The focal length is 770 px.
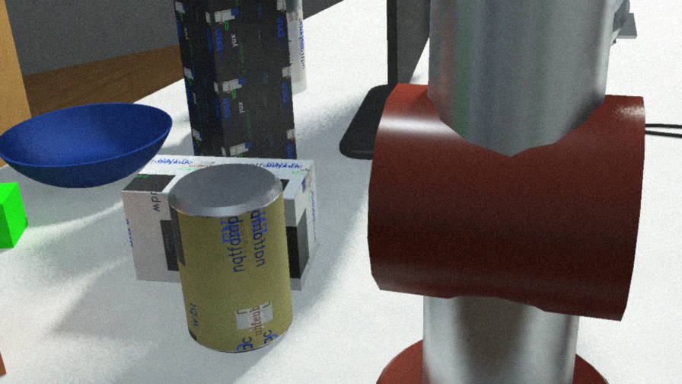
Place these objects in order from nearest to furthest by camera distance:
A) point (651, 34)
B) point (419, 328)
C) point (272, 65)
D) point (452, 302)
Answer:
1. point (452, 302)
2. point (419, 328)
3. point (272, 65)
4. point (651, 34)

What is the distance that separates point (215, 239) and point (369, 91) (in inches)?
20.64

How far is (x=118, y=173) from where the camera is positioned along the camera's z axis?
74.1 cm

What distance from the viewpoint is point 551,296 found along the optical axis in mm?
331

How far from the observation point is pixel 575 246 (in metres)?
0.313

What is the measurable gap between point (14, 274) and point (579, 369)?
44.0 centimetres

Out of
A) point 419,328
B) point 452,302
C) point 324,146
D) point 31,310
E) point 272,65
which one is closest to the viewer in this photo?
point 452,302

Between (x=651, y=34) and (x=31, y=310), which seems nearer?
(x=31, y=310)

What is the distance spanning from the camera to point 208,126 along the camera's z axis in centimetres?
73.0

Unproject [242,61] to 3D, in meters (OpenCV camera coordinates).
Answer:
(-0.089, -0.117, 0.694)

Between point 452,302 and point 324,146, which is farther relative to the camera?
point 324,146

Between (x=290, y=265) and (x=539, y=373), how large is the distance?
24.8 cm

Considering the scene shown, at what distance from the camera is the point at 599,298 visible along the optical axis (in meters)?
0.324

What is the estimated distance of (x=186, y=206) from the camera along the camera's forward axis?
1.565ft

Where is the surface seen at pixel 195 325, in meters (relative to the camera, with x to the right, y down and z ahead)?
(-0.097, 0.089, 0.517)

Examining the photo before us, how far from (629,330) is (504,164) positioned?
0.262m

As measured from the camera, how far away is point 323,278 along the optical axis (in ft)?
1.964

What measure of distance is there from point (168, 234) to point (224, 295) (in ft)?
0.358

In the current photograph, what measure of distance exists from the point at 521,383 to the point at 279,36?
43.6cm

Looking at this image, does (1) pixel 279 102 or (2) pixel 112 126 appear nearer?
(1) pixel 279 102

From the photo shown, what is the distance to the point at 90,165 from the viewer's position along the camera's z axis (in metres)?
0.711

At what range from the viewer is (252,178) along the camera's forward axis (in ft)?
1.663

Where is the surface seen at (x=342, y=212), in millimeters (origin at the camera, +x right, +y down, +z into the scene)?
(1, 18, 697)
